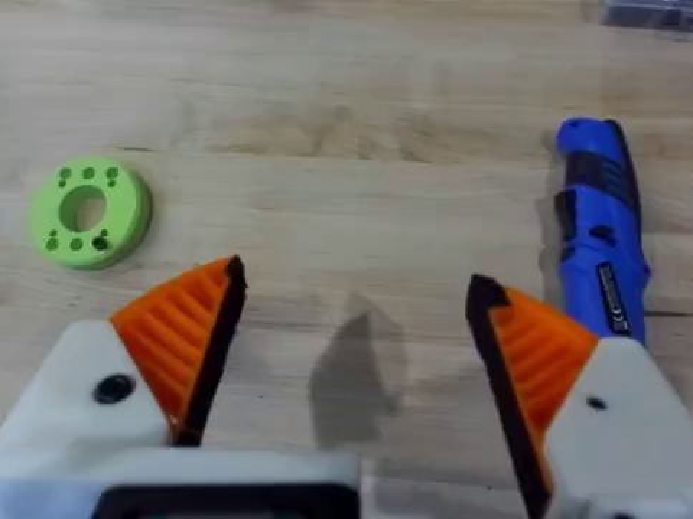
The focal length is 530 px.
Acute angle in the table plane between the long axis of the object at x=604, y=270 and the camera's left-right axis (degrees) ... 85
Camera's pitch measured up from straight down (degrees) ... 16
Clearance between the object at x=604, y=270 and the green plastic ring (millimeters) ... 293
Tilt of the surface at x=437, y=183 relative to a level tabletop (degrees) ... 0
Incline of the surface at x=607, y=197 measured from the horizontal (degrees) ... 6
